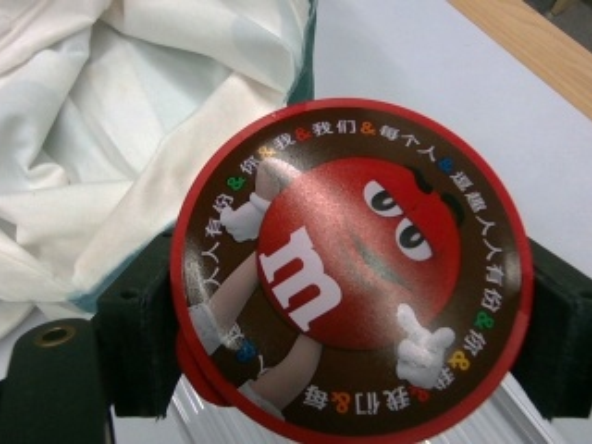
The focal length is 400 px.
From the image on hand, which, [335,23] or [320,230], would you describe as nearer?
[320,230]

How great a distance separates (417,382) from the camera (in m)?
0.07

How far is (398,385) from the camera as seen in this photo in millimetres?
69

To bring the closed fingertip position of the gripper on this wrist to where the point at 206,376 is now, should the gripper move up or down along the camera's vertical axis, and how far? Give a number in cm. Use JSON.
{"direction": "down", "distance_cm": 2.1}

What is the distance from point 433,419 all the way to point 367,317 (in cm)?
2.0

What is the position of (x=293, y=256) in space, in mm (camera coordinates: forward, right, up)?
(75, 0, -6)

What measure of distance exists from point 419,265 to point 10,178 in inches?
11.19

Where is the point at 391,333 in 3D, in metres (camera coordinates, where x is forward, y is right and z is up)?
(0.071, 0.017, -0.020)

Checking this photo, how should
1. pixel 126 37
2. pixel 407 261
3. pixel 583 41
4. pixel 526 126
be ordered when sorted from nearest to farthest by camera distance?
pixel 407 261 < pixel 526 126 < pixel 126 37 < pixel 583 41

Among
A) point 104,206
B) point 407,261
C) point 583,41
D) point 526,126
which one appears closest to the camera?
point 407,261

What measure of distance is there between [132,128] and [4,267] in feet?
0.45

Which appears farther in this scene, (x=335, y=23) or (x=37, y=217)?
(x=335, y=23)

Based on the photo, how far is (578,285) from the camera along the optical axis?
6.9 centimetres

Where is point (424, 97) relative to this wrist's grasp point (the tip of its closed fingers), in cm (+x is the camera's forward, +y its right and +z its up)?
(21.6, 9.5, 10.9)

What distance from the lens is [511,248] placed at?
7.4 centimetres

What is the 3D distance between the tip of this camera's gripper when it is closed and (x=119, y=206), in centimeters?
13.5

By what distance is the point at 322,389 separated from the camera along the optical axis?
6.9 cm

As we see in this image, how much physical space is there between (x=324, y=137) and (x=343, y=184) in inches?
0.40

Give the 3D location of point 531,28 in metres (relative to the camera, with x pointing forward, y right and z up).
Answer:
(0.392, 0.235, 0.192)

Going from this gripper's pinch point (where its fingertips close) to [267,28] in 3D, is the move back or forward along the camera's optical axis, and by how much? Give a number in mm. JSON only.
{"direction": "forward", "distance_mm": 152}

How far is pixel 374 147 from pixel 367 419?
0.05 meters

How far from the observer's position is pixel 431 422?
67mm

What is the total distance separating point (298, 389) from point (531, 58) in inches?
16.55

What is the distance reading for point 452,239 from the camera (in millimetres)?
76

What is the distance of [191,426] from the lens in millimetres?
224

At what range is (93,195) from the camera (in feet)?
0.74
